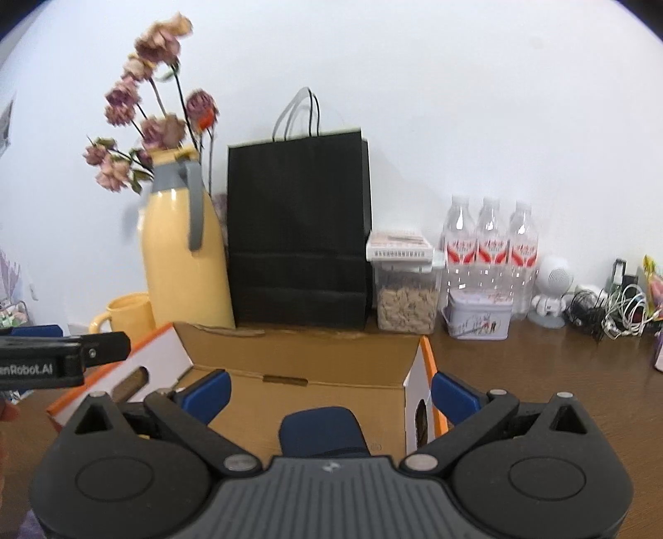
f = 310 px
| pixel (592, 329) depth beyond pixel (236, 347) (centimetres) | 6.2 |
| pixel (325, 324) depth beyond pixel (214, 383) (centimetres) | 41.3 |
| pixel (300, 326) depth beyond pixel (157, 295) (centimetres) | 11.6 |
| measured depth of pixel (364, 386) (centimetres) | 35.1 |
